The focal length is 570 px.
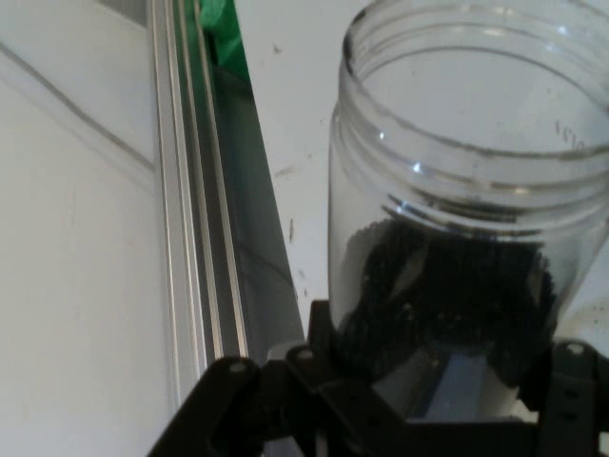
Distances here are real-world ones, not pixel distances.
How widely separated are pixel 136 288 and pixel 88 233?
0.07 meters

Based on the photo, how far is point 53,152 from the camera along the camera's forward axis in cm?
61.1

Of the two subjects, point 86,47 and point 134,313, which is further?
point 86,47

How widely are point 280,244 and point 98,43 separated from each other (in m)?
0.35

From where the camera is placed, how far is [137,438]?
0.51 m

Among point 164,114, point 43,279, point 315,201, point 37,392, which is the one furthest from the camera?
point 164,114

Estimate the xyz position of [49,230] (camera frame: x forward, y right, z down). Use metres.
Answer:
(0.561, -0.246, 0.002)

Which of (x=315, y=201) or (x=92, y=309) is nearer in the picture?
(x=315, y=201)

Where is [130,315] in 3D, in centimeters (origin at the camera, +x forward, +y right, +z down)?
(56.8, -17.1, 8.6)

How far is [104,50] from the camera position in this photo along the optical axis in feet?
2.45

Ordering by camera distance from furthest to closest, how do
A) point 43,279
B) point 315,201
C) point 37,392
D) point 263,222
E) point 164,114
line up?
point 263,222
point 164,114
point 43,279
point 37,392
point 315,201

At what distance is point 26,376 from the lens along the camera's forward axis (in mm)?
474

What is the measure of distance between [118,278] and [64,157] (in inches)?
5.82

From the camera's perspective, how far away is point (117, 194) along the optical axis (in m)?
0.64

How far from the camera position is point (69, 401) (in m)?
0.49

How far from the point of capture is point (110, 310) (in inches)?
21.89

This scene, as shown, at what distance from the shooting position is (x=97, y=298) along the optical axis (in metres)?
0.56

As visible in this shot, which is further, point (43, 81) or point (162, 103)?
point (162, 103)

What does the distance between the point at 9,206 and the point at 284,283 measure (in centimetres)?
33.1

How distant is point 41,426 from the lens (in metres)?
0.46

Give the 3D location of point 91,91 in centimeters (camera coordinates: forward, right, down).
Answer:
(69.3, -25.4, -16.3)

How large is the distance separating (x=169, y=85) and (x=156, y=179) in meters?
0.12

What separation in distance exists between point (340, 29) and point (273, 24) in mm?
100
